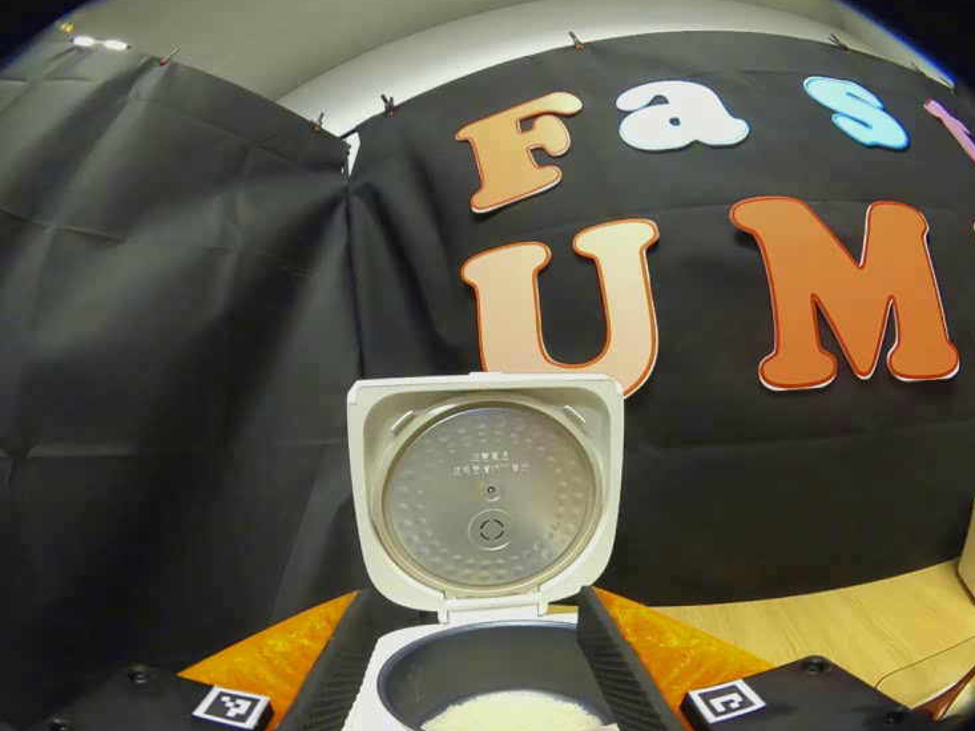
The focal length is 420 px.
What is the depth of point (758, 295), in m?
0.46
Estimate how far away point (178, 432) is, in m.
0.55
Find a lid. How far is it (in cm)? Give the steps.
Position in the image: (488, 447)
Opposite edges: (356, 503), (619, 490)
Size in the image = sqrt((619 - 356)^2 + (503 - 490)^2) = 263 px
Actual size ≈ 23.9 cm
Distance = focal length * actual size / size in the image = 420 * 23.9 / 263 = 38.2 cm
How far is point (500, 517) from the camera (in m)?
0.38
